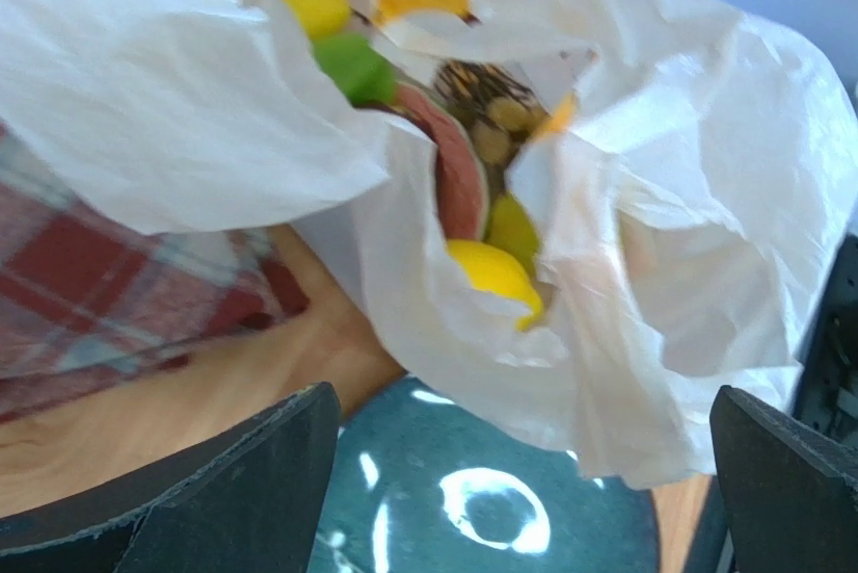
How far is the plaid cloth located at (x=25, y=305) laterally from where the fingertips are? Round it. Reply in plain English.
The horizontal offset in the image from the tool tip to the plaid cloth located at (x=25, y=305) is 23 cm left.
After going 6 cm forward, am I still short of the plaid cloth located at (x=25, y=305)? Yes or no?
Yes.
